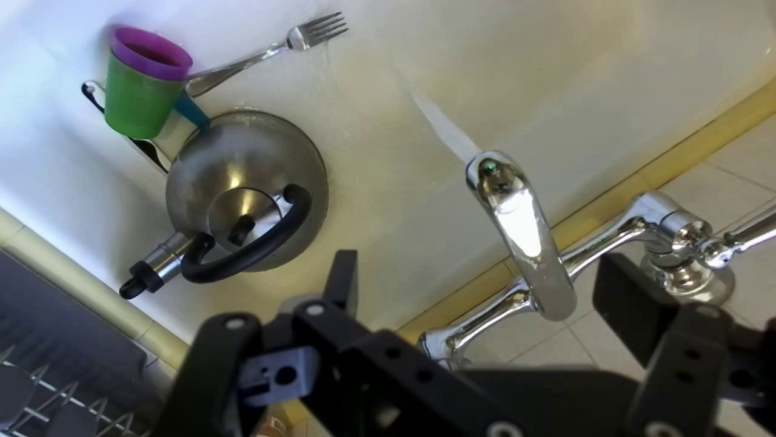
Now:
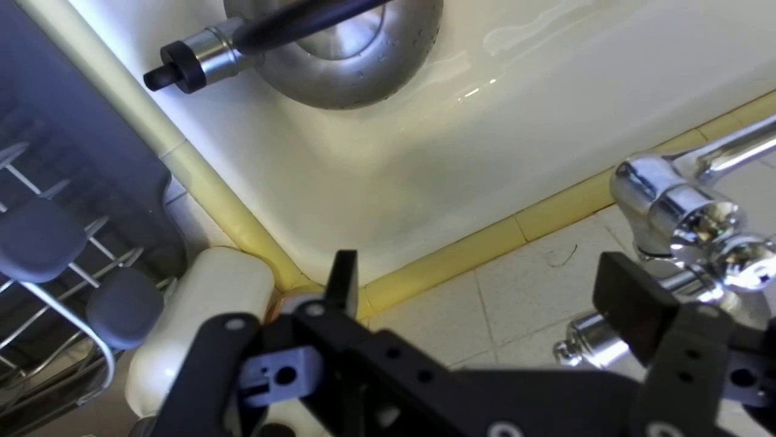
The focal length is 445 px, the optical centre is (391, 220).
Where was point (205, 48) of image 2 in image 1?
[160, 261]
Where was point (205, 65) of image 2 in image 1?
[161, 273]
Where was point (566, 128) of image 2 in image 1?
[427, 259]
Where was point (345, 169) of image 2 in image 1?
[277, 296]
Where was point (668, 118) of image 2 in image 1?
[486, 252]
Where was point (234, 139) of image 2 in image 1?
[188, 307]
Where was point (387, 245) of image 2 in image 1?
hidden
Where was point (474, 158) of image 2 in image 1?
[370, 282]
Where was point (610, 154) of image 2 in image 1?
[454, 279]
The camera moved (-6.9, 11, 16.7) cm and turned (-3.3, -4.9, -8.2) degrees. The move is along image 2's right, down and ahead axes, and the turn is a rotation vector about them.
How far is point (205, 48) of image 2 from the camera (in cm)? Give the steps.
In image 1: (160, 261)
Lens distortion: small
Corrected for the turn = (160, 261) rotated by (3.3, 4.9, 8.2) degrees = (205, 205)
Shift in y = 205 - 48 = 157 px
Pixels from centre = 205 - 220 = -15 px
Depth = (focal length * move down - pixels from centre * move ahead) / shift = (445 * 11 - (-15) * 16.7) / 157 = (4895 - (-250.5)) / 157 = 5145.5 / 157 = 32.8 cm
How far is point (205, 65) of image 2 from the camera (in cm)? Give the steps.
In image 1: (161, 273)
Lens distortion: small
Corrected for the turn = (161, 273) rotated by (3.3, 4.9, 8.2) degrees = (205, 216)
Shift in y = 216 - 65 = 151 px
Pixels from centre = 216 - 220 = -4 px
Depth = (focal length * move down - pixels from centre * move ahead) / shift = (445 * 11 - (-4) * 16.7) / 151 = (4895 - (-66.8)) / 151 = 4961.8 / 151 = 32.9 cm
